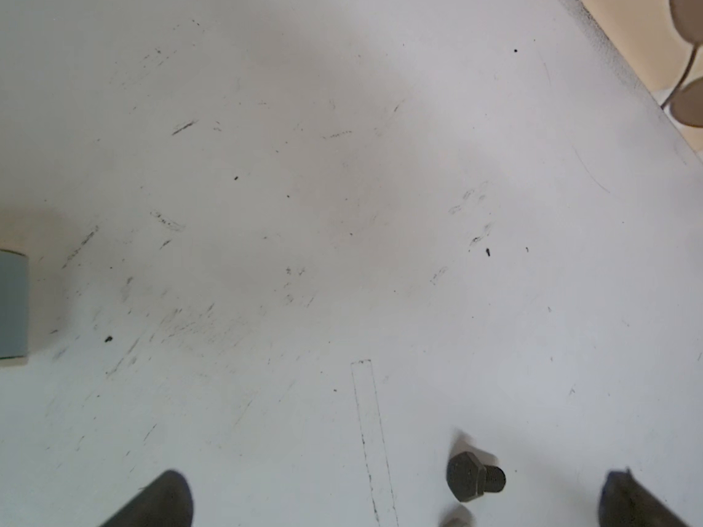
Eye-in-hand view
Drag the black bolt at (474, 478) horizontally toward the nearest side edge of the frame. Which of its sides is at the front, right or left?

right

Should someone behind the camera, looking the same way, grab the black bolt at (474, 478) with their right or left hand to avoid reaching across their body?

right

